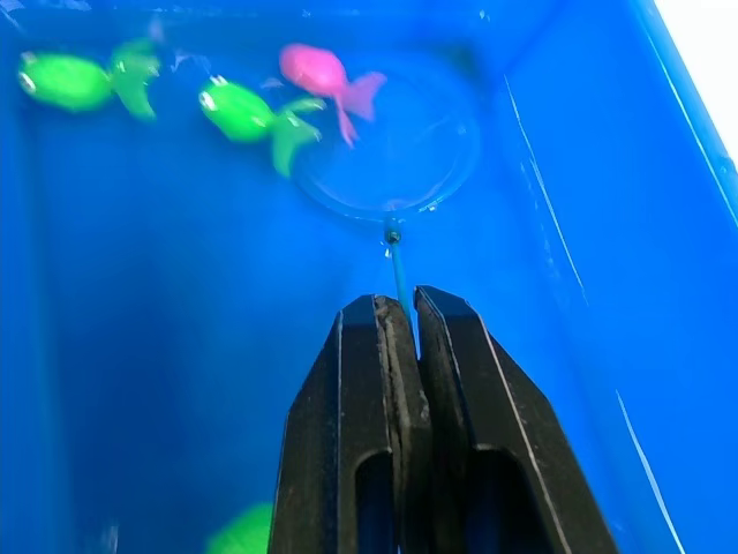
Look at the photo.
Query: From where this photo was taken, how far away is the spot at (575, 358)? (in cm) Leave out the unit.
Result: 16.1
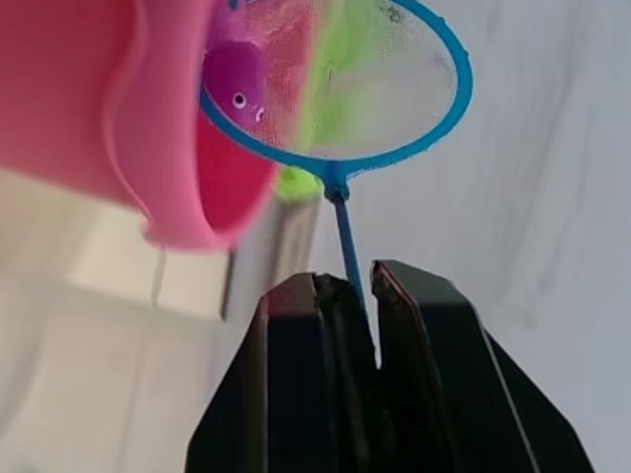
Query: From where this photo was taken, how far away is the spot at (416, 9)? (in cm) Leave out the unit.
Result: 18.5
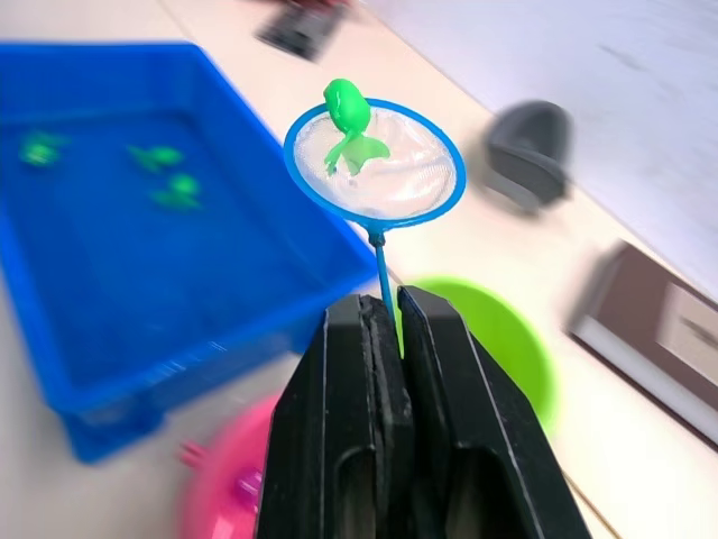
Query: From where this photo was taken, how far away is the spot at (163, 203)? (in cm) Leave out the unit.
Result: 34.1
